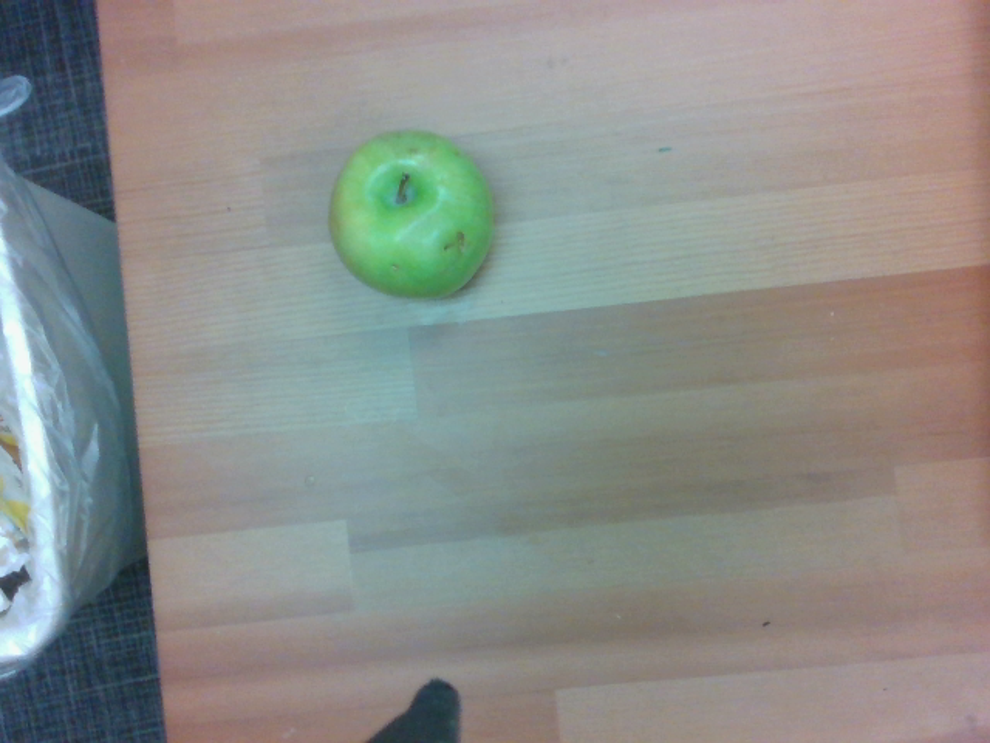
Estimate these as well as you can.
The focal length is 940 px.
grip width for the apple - 2.7 in
